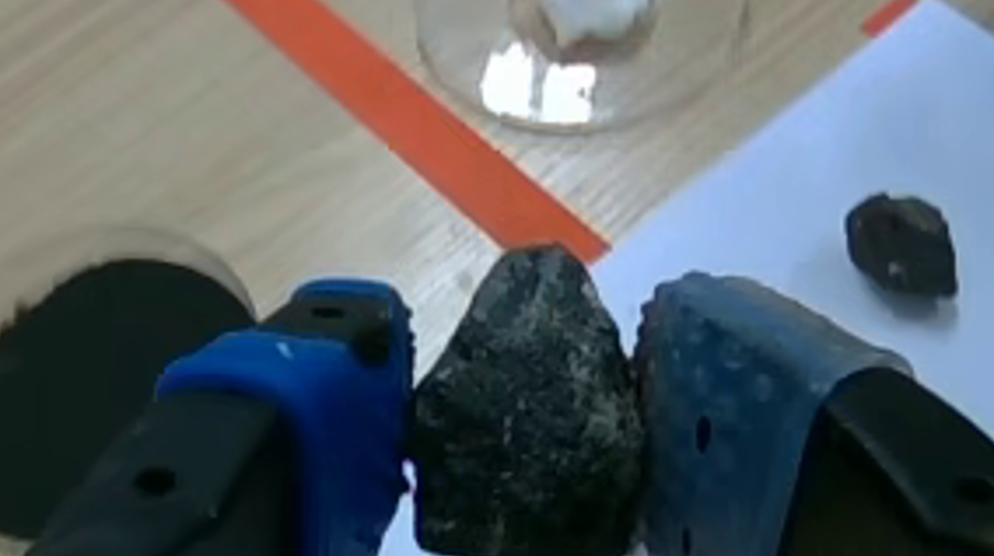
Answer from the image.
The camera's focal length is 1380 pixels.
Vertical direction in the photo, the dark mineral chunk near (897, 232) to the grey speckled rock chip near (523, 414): down.
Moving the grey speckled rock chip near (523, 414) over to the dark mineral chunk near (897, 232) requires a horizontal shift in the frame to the right.
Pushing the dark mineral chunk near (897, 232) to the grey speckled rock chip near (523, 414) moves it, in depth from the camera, closer
